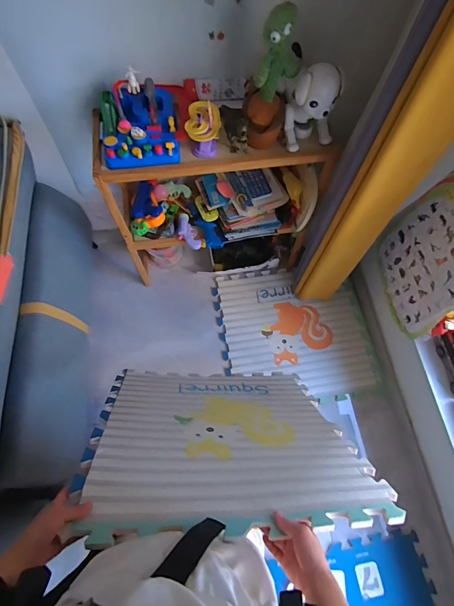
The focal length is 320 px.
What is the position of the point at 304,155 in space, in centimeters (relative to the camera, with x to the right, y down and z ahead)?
(22.4, -42.5, 93.2)

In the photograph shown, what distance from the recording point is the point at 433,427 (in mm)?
1018

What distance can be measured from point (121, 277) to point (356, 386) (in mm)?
1085

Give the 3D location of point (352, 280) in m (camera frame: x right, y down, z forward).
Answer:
(0.557, -0.099, 1.441)

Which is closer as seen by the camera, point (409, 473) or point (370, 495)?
point (370, 495)

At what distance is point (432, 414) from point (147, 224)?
3.636ft

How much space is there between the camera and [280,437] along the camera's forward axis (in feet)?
2.611

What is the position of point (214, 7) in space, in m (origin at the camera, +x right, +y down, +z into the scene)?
(-0.030, -0.684, 0.749)

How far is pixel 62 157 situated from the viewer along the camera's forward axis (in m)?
1.081

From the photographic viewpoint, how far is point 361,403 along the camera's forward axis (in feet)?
4.274

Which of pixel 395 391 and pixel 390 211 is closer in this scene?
pixel 390 211

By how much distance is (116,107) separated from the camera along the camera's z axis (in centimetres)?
83.3

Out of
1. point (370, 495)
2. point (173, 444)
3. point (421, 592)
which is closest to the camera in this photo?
point (370, 495)

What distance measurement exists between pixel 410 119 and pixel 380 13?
37.2 centimetres

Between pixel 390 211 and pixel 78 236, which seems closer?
pixel 390 211

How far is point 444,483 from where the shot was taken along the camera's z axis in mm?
1007

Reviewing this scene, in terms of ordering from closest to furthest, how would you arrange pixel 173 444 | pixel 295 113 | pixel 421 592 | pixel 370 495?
pixel 370 495
pixel 173 444
pixel 295 113
pixel 421 592

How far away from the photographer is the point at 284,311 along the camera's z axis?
1.377 metres

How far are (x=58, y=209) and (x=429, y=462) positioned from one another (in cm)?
153.2

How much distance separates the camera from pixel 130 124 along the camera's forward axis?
0.840 m

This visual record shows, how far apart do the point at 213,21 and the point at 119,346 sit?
1057mm

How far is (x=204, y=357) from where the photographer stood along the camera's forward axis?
1.301 m

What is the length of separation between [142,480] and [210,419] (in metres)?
0.238
